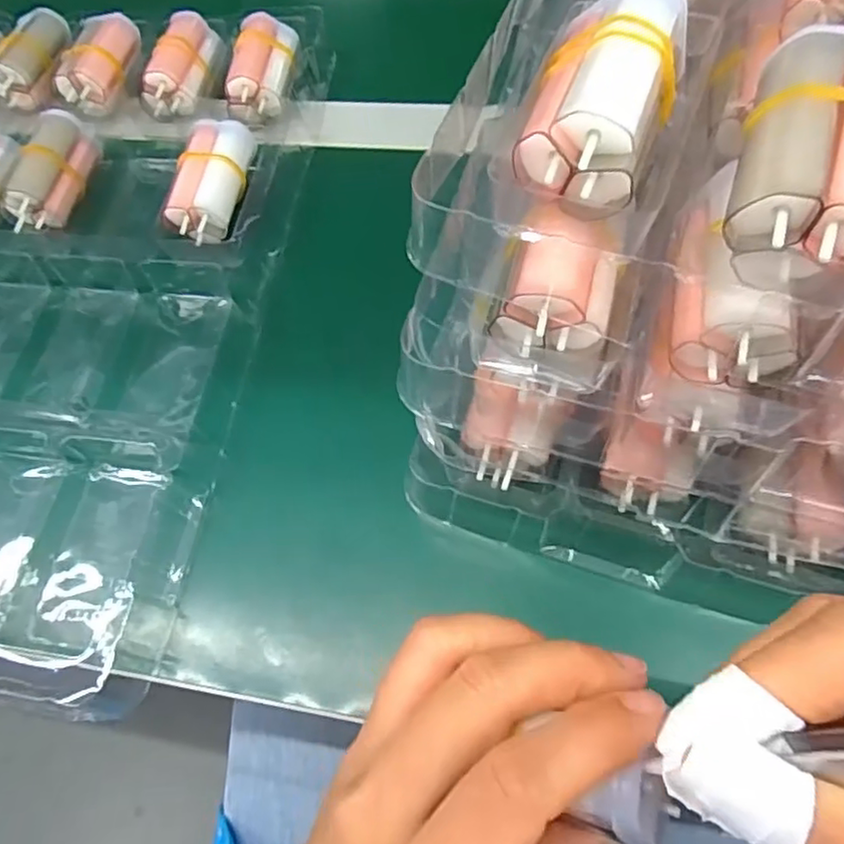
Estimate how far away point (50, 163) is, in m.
0.34
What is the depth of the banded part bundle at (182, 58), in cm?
38.7
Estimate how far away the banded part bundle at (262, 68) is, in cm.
37.3
